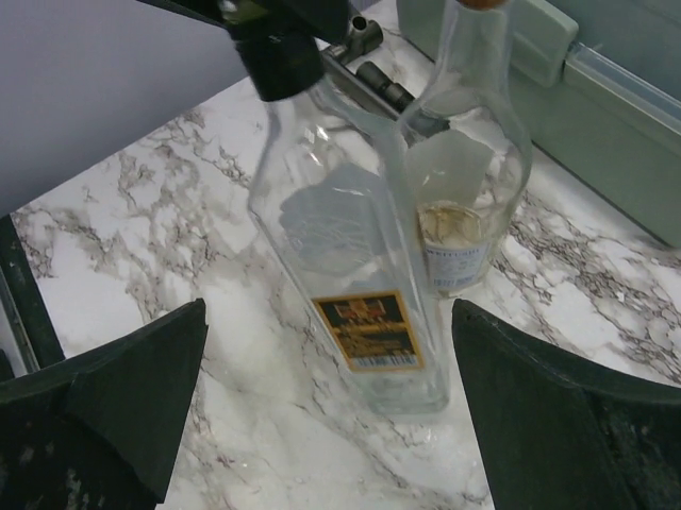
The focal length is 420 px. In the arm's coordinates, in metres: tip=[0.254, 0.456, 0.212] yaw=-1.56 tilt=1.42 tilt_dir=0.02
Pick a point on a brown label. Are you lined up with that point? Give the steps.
Brown label: pixel (369, 328)
Where the gripper would land if lowered straight down: (364, 417)
Gap right in the image ≈ 0.012 m
Gap up in the image ≈ 0.018 m
Image right, in the arm's axes = (cos(yaw), sin(yaw)) = (cos(-1.56), sin(-1.56)) = (0.011, -1.000)
Image up, in the arm's axes = (-sin(yaw), cos(yaw)) = (1.000, 0.011)
Move = gap right × image right + gap up × image up = 0.012 × (0.011, -1.000) + 0.018 × (1.000, 0.011) = (0.018, -0.012) m
New position = tip + move = (0.254, 0.456) + (0.018, -0.012) = (0.272, 0.444) m
Distance to move = √(0.018² + (-0.012)²) = 0.022 m
Lined up (within 0.02 m)? 0.022 ≥ 0.02, so no
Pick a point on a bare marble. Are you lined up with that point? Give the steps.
Bare marble: pixel (150, 233)
Where the gripper would land if lowered straight down: (364, 417)
Gap right in the image ≈ -0.209 m
Gap up in the image ≈ 0.180 m
Image right, in the arm's axes = (cos(yaw), sin(yaw)) = (cos(-1.56), sin(-1.56)) = (0.011, -1.000)
Image up, in the arm's axes = (-sin(yaw), cos(yaw)) = (1.000, 0.011)
Move = gap right × image right + gap up × image up = -0.209 × (0.011, -1.000) + 0.180 × (1.000, 0.011) = (0.178, 0.211) m
New position = tip + move = (0.254, 0.456) + (0.178, 0.211) = (0.432, 0.667) m
Distance to move = √(0.178² + 0.211²) = 0.276 m
Lined up (within 0.02 m)? 0.276 ≥ 0.02, so no
